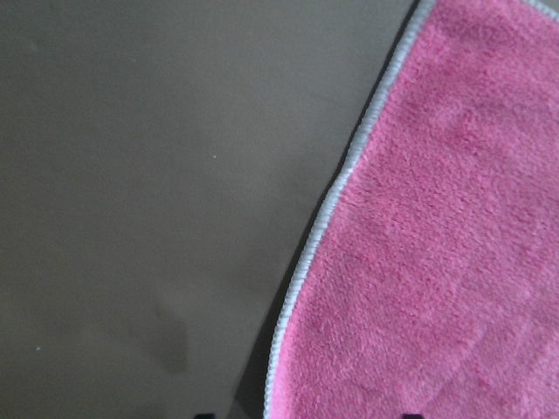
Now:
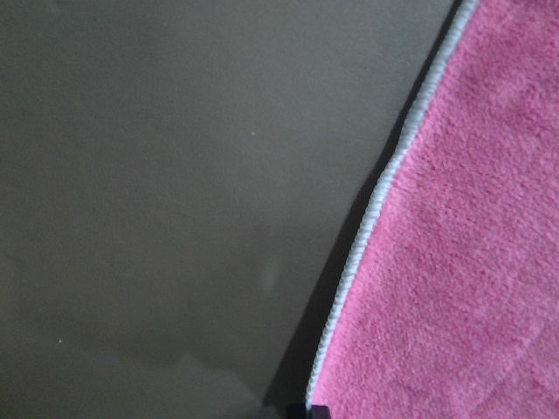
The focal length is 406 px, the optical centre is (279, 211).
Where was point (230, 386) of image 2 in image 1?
[196, 385]
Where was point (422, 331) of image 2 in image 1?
[373, 334]
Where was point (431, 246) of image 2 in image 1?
[380, 256]
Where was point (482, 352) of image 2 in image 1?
[430, 353]
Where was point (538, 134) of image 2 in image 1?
[475, 154]
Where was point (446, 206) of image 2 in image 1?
[393, 219]
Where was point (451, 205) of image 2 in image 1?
[397, 218]
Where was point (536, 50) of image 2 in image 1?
[471, 78]
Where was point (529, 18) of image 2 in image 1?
[464, 50]
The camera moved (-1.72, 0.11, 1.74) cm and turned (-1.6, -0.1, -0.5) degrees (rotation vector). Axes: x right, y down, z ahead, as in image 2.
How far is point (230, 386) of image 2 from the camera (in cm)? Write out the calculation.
Match in image 1: (196, 385)
Lens distortion: small
With the camera's turn undone = (196, 385) rotated by (1.6, 0.1, 0.5) degrees = (196, 371)
Parallax in x = 196 - 230 = -34 px
Pixels from centre = 196 - 279 = -83 px
Depth = (focal length · move right - pixels from centre · move ahead) / parallax = (406 · (-1.72) - (-83) · 1.74) / (-34) = (-698.32 - (-144.42)) / (-34) = -553.9 / (-34) = 16.3 cm
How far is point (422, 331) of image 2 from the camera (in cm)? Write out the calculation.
Match in image 1: (373, 334)
Lens distortion: small
With the camera's turn undone = (373, 334) rotated by (1.6, 0.1, 0.5) degrees = (372, 323)
Parallax in x = 372 - 422 = -50 px
Pixels from centre = 372 - 279 = 93 px
Depth = (focal length · move right - pixels from centre · move ahead) / parallax = (406 · (-1.72) - 93 · 1.74) / (-50) = (-698.32 - 161.82) / (-50) = -860.14 / (-50) = 17.2 cm
